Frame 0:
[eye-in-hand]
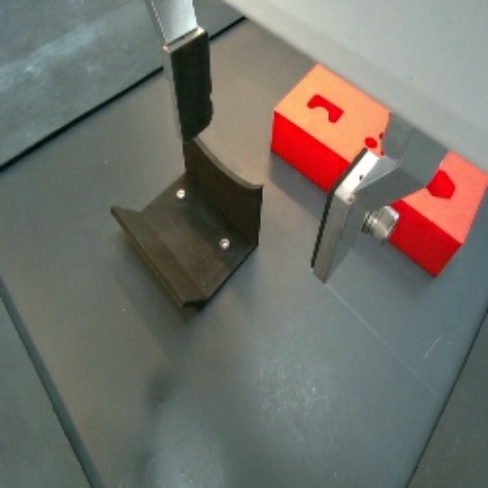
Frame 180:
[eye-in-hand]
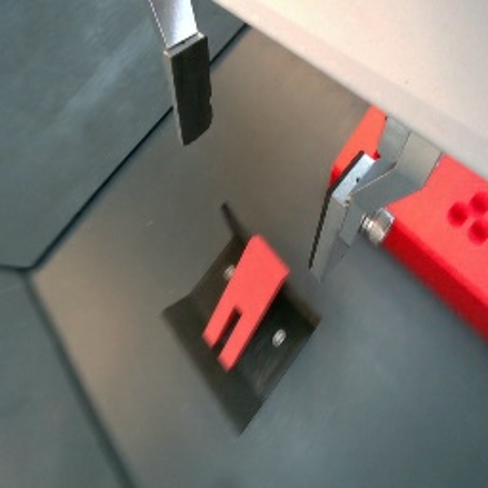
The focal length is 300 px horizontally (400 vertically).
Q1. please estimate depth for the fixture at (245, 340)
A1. About 286 millimetres from the camera.

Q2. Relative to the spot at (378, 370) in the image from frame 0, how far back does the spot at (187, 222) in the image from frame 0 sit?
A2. That's about 60 millimetres.

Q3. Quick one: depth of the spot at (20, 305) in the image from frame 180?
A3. Approximately 361 millimetres.

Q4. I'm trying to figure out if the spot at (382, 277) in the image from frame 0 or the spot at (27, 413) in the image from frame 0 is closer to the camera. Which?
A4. The closer one is the spot at (27, 413) in the image from frame 0.

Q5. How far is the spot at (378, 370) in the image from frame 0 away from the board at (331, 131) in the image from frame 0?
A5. Looks like 203 millimetres.

